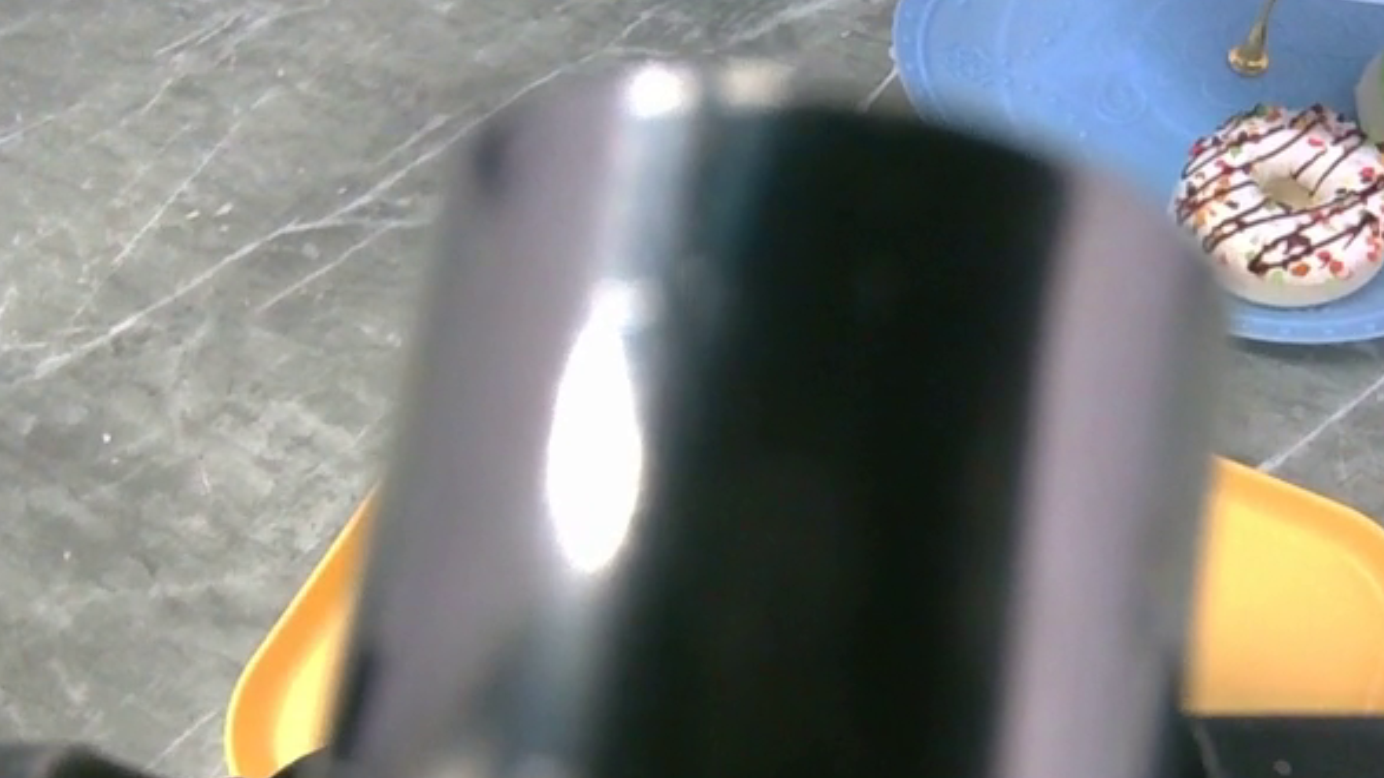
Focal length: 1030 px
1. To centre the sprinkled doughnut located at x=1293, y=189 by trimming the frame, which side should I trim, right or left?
left
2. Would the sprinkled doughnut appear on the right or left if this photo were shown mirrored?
left
